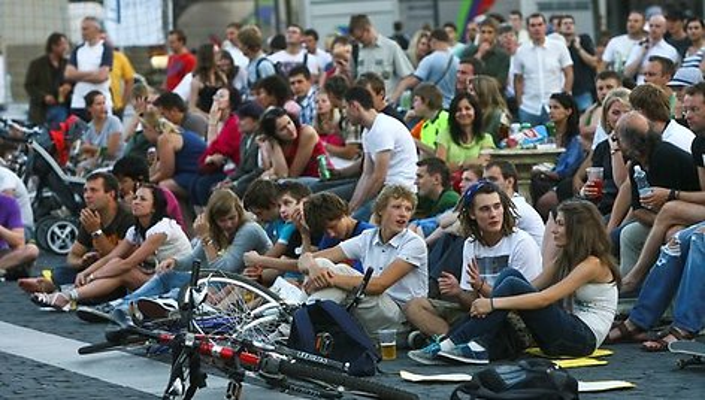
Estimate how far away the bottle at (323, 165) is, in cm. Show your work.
Edge pixels: (320, 154), (326, 180)
Actual span ~ 21.0 cm
Span in pixels = sqrt((326 - 320)**2 + (180 - 154)**2) = 27 px
Focal length ~ 2100 px
Depth = focal length * actual span / span in pixels = 2100 * 21.0 / 27 = 1633.3 cm
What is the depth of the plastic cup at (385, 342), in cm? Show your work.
Edge pixels: (387, 329), (387, 360)
Actual span ~ 18.7 cm
Span in pixels = 360 - 329 = 31 px
Depth = focal length * actual span / span in pixels = 2100 * 18.7 / 31 = 1266.8 cm
